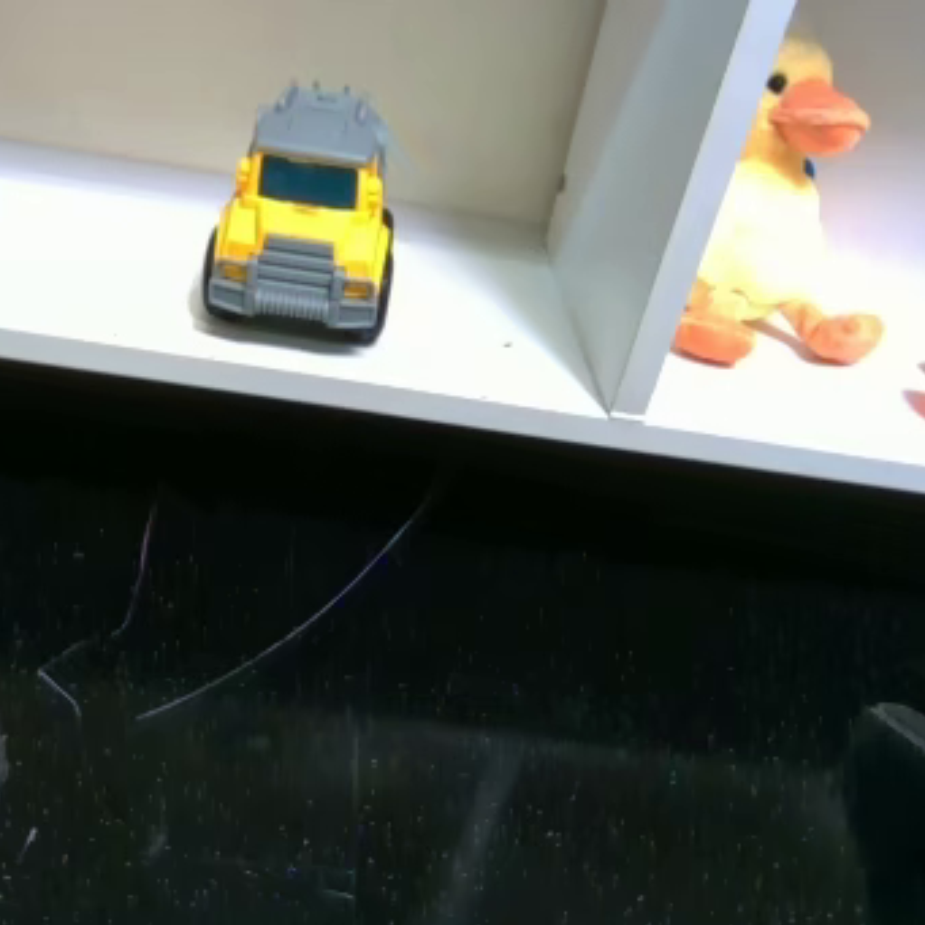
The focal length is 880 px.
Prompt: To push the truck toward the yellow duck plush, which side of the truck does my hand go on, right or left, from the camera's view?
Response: left

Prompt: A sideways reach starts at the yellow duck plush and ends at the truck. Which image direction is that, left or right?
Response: left

